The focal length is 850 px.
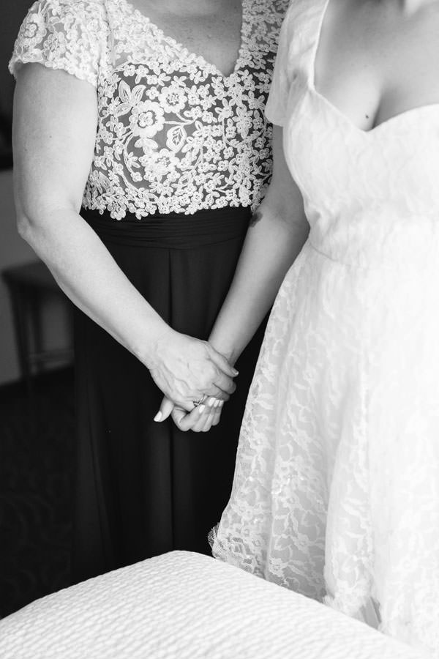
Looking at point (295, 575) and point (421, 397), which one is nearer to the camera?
point (421, 397)

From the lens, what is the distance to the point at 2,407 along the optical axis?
12.9ft

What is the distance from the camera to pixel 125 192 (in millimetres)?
1598

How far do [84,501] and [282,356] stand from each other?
66 cm

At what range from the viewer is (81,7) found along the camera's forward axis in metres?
1.52

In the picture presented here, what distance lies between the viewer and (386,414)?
1.26m

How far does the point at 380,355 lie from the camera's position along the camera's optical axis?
1265 mm

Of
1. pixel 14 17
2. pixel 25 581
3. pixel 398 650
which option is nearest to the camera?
pixel 398 650

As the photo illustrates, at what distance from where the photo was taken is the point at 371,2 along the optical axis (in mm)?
1332

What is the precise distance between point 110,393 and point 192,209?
1.43ft

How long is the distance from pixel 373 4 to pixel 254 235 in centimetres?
48

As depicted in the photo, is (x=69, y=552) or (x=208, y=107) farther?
(x=69, y=552)

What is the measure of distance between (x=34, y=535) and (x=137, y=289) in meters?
1.39

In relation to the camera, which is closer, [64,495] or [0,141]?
[64,495]

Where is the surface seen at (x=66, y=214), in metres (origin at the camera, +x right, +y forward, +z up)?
(-0.27, 1.52, 0.21)

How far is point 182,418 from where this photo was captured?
5.46 ft

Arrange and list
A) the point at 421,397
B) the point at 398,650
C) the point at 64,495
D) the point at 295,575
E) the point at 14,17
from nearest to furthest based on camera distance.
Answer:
1. the point at 398,650
2. the point at 421,397
3. the point at 295,575
4. the point at 64,495
5. the point at 14,17

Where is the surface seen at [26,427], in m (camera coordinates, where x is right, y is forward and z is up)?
(-0.83, 3.69, -0.42)

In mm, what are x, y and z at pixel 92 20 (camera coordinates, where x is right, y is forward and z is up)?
(-226, 1521, 551)

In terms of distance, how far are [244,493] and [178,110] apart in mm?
698

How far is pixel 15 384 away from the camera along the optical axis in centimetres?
408

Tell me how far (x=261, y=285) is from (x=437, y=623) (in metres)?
0.68

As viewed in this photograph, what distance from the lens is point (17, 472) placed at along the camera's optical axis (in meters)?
3.24
